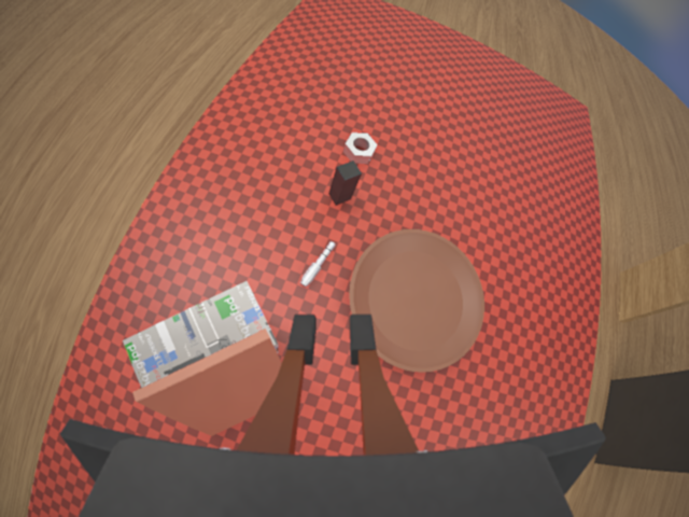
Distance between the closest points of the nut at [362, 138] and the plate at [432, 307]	9.4 cm
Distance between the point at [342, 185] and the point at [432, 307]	15.4 cm
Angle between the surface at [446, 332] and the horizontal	1 deg
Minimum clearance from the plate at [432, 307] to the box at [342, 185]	5.5 cm
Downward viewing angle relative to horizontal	68 deg
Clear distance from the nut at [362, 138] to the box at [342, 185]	3.6 cm
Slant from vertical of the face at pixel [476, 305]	60 deg
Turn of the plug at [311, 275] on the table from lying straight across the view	57 deg
